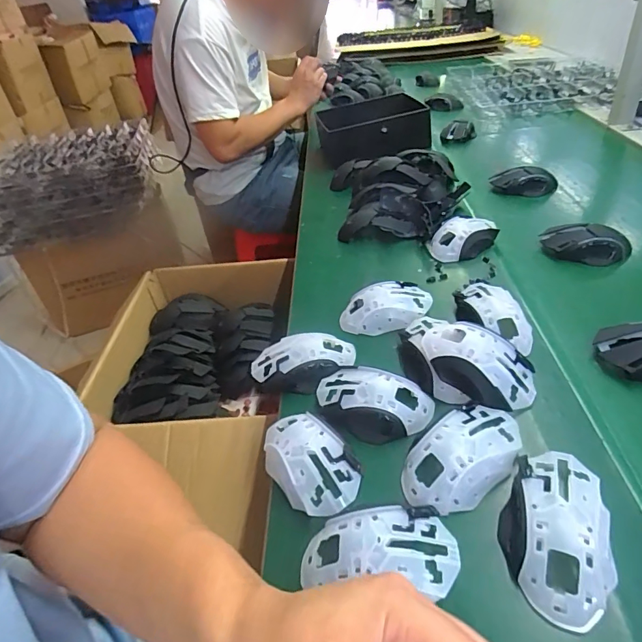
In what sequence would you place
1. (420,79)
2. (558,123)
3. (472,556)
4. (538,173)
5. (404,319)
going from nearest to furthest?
(472,556)
(404,319)
(538,173)
(558,123)
(420,79)

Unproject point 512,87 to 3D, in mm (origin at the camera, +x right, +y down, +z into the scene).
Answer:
(561, -687, 1168)

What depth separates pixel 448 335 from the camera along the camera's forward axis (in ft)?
1.474

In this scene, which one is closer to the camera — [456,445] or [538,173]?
[456,445]

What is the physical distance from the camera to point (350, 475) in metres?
0.394

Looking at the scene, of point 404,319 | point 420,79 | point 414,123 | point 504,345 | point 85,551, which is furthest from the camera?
point 420,79

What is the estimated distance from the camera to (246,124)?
1035 millimetres

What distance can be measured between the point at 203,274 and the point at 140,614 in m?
0.674

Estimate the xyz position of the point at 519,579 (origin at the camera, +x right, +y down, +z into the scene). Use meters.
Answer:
(0.142, 0.181, 0.324)

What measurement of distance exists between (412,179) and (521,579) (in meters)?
0.601

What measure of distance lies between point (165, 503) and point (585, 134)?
1.091 meters

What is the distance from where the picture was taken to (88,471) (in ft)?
1.092

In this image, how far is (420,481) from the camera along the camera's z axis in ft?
1.239

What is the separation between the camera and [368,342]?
0.535m

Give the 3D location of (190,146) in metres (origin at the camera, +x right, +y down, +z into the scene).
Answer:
(-0.356, -0.484, 1.168)

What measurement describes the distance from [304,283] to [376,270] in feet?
0.375

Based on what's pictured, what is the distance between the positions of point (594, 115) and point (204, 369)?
1.063m

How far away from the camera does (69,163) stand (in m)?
1.420

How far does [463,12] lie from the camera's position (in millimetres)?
2206

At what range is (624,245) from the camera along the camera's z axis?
22.49 inches

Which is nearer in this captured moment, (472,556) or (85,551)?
(85,551)

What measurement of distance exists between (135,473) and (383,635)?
0.211m

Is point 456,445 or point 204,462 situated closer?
point 456,445
